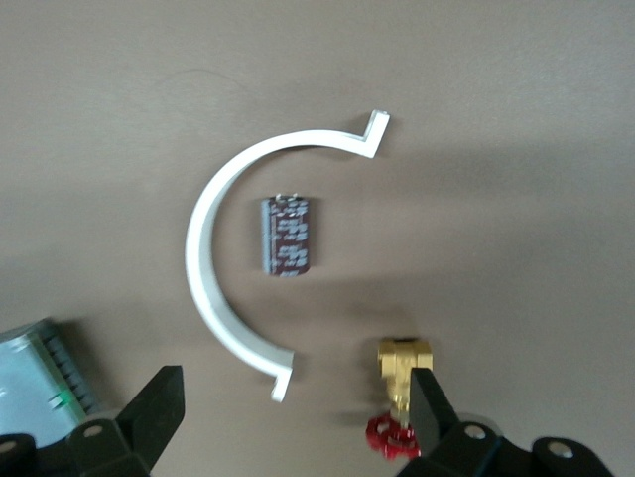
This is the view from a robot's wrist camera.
Q: Relative to the gripper, is the dark electrolytic capacitor positioned on the left or the right in this image?
A: Left.
Q: Based on this camera view, which vertical direction (up or down) moves the gripper toward the dark electrolytic capacitor?
A: Up.
Q: which way do i move the gripper sideways to get away from the curved white plastic strip?
A: Right.
Q: To bring the dark electrolytic capacitor over to the curved white plastic strip, does the robot need to move it down or up in the image?
A: Down.
